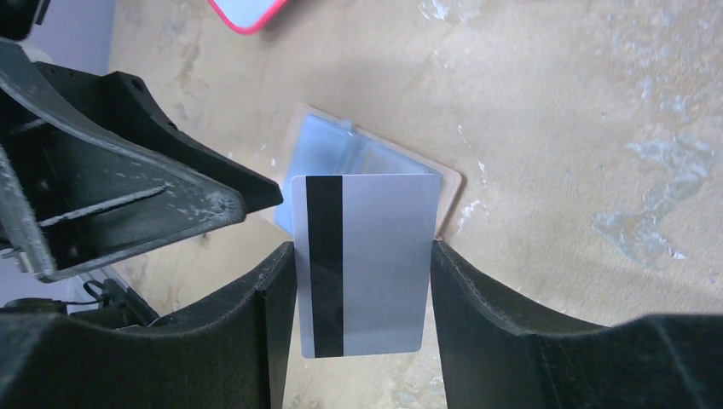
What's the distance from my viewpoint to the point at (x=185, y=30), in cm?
44.4

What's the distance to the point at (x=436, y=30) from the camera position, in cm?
23.4

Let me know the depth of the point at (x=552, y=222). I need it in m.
0.190

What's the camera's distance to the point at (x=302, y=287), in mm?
145

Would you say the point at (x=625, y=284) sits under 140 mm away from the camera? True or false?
False

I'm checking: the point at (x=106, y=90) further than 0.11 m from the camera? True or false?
True

